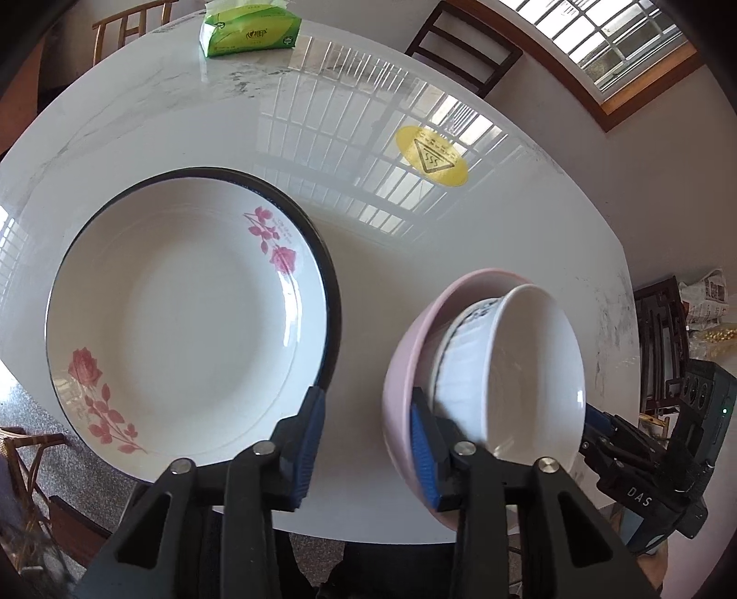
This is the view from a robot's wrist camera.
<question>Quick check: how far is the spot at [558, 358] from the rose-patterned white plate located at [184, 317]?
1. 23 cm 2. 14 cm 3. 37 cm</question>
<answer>1</answer>
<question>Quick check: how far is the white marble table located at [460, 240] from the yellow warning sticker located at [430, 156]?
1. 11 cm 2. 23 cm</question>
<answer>1</answer>
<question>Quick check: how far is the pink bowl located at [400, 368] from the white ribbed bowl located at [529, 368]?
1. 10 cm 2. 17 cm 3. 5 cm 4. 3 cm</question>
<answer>1</answer>
